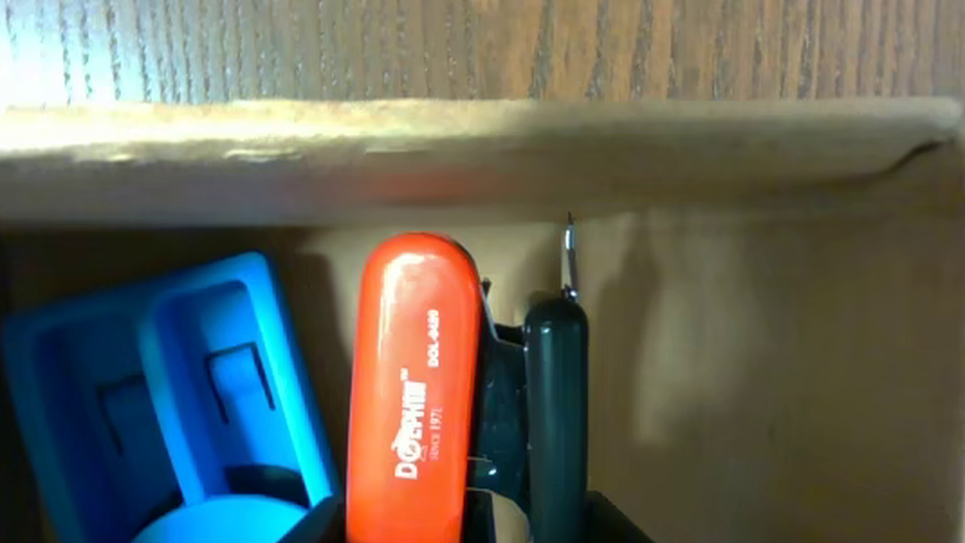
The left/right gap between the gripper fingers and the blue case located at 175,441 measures 2 in to the left.
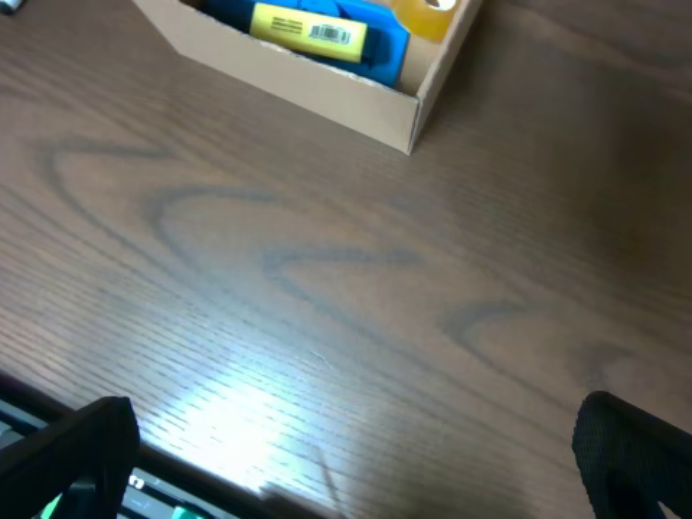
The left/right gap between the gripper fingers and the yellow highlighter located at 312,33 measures 1 in to the left.
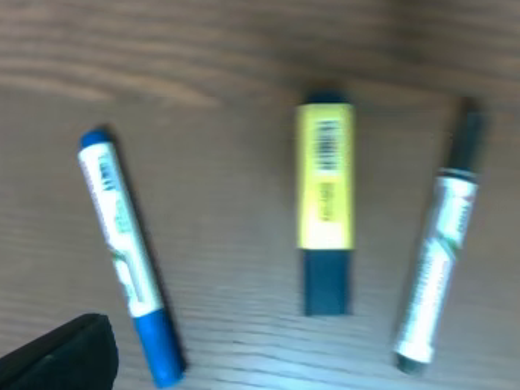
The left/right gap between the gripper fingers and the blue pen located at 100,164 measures 5 in to the left.
